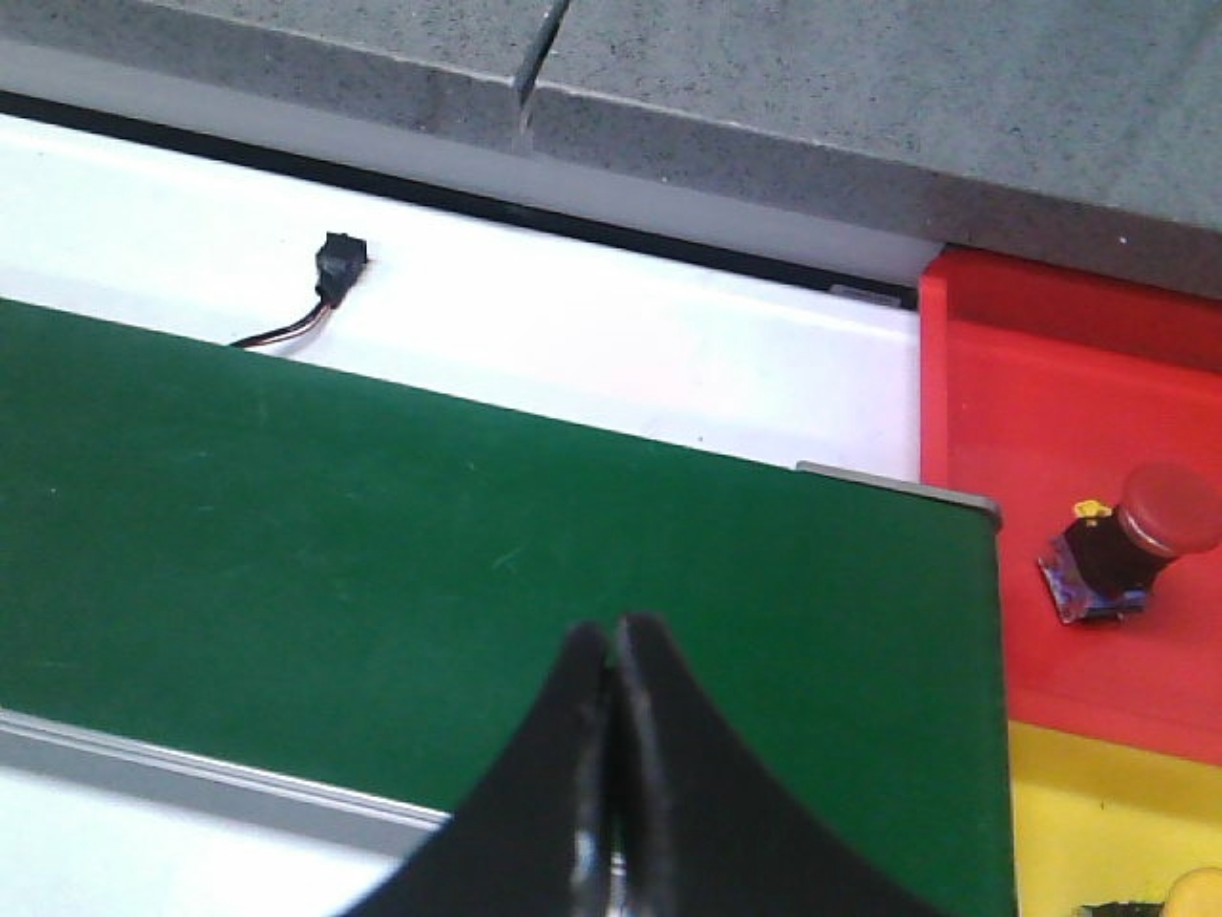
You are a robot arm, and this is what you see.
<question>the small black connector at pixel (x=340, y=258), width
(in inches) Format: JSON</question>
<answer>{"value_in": 0.9}</answer>
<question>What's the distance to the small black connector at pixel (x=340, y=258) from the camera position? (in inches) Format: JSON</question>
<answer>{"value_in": 18.9}</answer>
